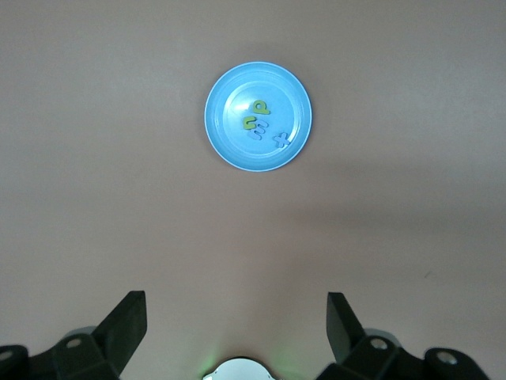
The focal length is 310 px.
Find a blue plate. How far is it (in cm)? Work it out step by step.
Location: (257, 118)
Opposite edges: (258, 62), (258, 171)
Span in pixels = 171 − 62 = 109 px
True span ≈ 19.9 cm
Distance from the camera = focal length × true span / span in pixels = 310 × 19.9 / 109 = 56.6 cm
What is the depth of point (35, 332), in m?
0.724
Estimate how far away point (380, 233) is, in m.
0.638
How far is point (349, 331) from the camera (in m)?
0.115
